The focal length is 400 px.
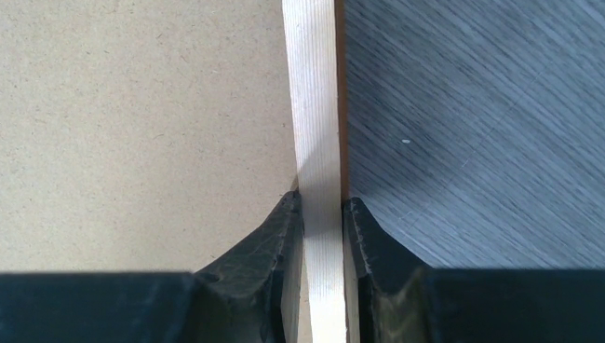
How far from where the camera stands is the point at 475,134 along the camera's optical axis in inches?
5.29

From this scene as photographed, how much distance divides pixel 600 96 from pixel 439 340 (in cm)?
12.7

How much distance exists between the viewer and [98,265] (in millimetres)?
194

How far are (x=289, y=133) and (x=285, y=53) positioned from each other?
0.092 feet

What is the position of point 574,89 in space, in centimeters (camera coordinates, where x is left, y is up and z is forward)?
(-8.6, 2.6, 12.0)

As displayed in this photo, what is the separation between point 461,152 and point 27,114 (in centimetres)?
16.3

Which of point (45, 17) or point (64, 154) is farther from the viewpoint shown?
point (64, 154)

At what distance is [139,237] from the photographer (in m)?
0.18

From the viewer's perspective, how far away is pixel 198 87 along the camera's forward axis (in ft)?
0.46

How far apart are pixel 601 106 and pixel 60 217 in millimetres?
215

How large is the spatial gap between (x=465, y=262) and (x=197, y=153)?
114 millimetres

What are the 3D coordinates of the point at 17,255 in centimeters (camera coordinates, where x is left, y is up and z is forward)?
(13.6, -4.0, 20.4)

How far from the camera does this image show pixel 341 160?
139 mm

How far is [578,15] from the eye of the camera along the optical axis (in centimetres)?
11.0

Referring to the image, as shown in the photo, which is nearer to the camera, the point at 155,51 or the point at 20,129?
the point at 155,51

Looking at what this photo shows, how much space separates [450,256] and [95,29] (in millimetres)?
155

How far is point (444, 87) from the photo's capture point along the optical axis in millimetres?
129

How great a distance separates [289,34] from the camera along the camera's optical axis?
0.12m

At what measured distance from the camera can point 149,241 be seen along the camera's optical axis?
0.18 m

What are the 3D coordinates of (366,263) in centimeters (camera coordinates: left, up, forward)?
(-1.3, -1.9, 8.4)
